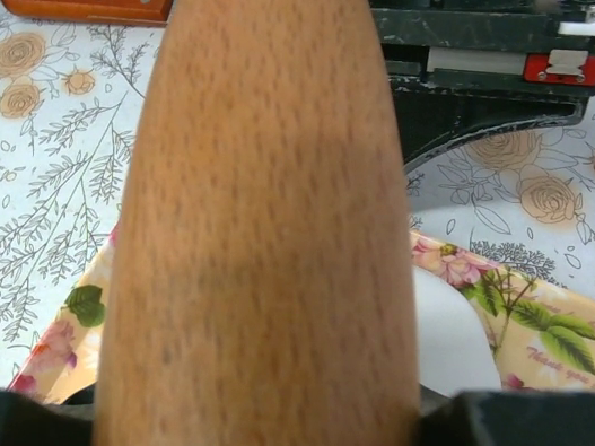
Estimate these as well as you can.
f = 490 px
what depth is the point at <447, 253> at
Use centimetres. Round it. Approximately 22 centimetres.
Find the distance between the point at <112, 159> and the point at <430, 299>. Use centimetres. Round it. 19 centimetres
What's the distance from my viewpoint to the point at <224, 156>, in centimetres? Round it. 5 centimetres or so.
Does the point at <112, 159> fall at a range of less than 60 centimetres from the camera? yes
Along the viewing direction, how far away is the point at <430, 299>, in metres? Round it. I'd estimate 0.22 metres.
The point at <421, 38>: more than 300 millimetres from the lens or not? no
